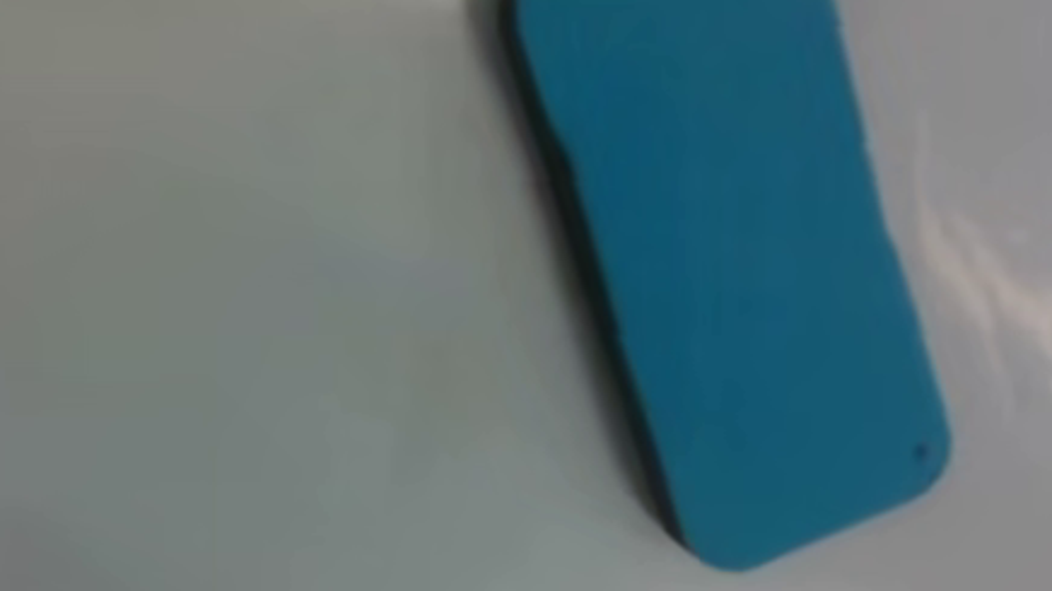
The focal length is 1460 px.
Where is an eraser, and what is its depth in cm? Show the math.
Location: (732, 211)
Edge pixels: (579, 272), (875, 174)
Apparent size = √((875 - 579)² + (272 - 174)²) = 312 px
True size ≈ 5.1 cm
Depth = focal length · true size / apparent size = 1460 · 5.1 / 312 = 23.9 cm
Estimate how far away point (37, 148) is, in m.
0.231
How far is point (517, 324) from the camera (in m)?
0.248
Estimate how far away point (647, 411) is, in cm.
25.2
